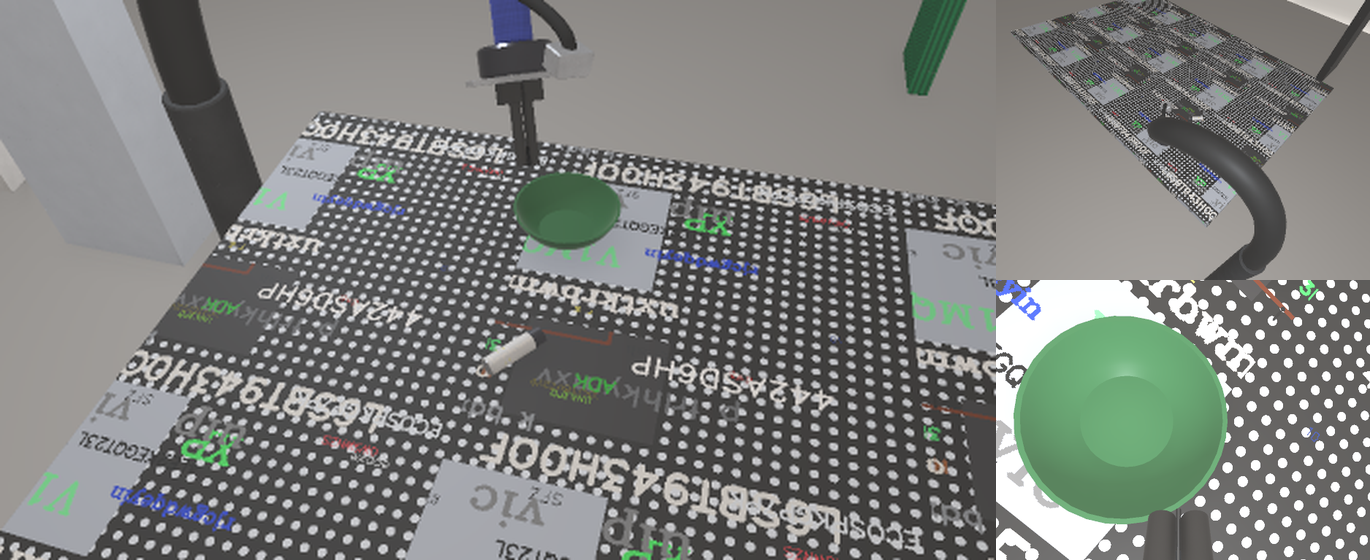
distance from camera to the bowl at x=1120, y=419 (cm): 18.5
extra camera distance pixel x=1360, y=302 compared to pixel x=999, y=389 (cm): 5.8
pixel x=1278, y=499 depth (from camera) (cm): 20.9
